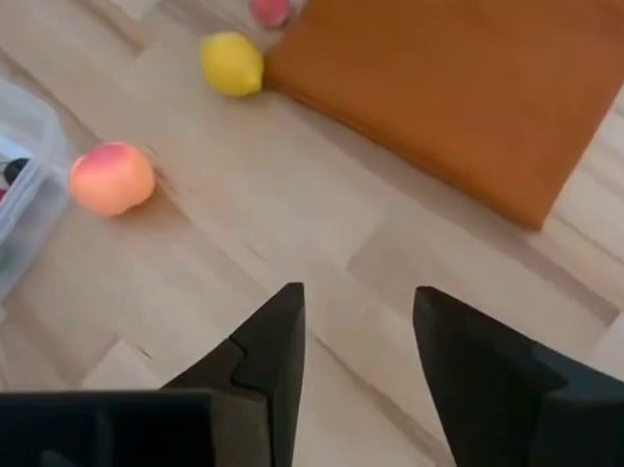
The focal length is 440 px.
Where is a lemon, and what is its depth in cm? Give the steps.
Position in the image: (232, 59)
Endpoints: (232, 32), (232, 95)
Apparent span = 95 - 32 = 63 px
Real span ≈ 4.5 cm
Distance = focal length · real span / apparent span = 440 · 4.5 / 63 = 31.4 cm
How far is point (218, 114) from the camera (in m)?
0.338
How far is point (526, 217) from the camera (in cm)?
28.7
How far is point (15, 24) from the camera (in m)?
0.380
